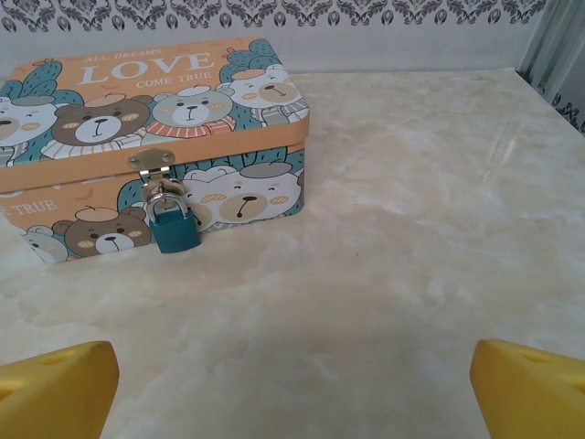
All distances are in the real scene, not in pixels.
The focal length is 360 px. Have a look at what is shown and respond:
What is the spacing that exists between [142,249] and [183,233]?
0.033 meters

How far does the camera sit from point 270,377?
0.168 meters

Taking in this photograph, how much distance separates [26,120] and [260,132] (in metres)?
0.126

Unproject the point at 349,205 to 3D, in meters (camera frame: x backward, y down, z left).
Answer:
(-0.249, -0.012, -0.039)

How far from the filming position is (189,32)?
402 mm

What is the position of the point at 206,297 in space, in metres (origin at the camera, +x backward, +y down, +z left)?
(-0.199, 0.041, 0.048)

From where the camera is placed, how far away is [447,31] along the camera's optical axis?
1.337 feet

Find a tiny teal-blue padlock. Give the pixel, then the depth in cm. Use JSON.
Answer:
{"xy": [174, 230], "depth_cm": 20.8}

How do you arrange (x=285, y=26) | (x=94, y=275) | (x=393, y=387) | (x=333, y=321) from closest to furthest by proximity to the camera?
1. (x=393, y=387)
2. (x=333, y=321)
3. (x=94, y=275)
4. (x=285, y=26)

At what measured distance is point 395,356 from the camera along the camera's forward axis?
17.5 centimetres

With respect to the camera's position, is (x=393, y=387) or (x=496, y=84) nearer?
(x=393, y=387)

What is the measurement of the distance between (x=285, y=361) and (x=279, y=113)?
0.126m

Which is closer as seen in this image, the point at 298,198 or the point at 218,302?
the point at 218,302

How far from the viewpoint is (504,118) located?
1.070 feet

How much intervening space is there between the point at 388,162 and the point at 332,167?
0.146ft

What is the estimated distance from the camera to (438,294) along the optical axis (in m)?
0.198

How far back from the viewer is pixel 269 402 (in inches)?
6.32

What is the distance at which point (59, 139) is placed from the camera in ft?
0.580
